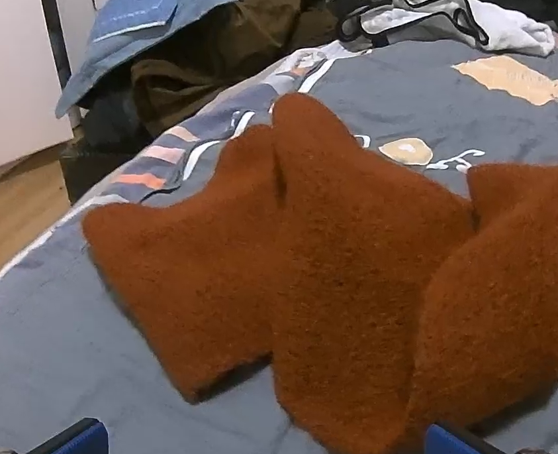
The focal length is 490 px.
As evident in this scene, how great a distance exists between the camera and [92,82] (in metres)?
0.955

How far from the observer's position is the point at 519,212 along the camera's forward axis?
26.5 cm

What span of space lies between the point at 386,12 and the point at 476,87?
323mm

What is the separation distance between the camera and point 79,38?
5.583ft

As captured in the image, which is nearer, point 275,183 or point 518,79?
point 275,183

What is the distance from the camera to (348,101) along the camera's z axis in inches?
25.07

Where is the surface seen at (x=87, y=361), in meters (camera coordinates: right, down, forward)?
(-0.123, 0.083, 0.293)

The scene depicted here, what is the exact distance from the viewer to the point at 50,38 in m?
1.454

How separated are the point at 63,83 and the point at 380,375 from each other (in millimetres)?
1658

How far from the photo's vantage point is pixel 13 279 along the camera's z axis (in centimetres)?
37.3

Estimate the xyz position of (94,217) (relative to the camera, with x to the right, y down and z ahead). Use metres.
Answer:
(-0.141, -0.010, 0.365)

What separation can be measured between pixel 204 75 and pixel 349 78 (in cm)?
32.6

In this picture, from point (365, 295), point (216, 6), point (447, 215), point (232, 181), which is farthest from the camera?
point (216, 6)

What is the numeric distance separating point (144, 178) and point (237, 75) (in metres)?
0.504

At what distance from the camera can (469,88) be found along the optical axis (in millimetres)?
693

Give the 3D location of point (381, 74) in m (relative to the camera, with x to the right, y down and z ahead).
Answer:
(0.155, -0.236, 0.728)

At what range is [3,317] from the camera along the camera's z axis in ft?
1.087

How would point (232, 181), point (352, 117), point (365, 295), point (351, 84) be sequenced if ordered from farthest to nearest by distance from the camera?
1. point (351, 84)
2. point (352, 117)
3. point (232, 181)
4. point (365, 295)

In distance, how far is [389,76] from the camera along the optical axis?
0.721m

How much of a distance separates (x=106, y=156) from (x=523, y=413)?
93.9cm

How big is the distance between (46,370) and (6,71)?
1474 millimetres

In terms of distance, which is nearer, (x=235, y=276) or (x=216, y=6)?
(x=235, y=276)

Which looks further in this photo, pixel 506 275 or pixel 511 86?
pixel 511 86
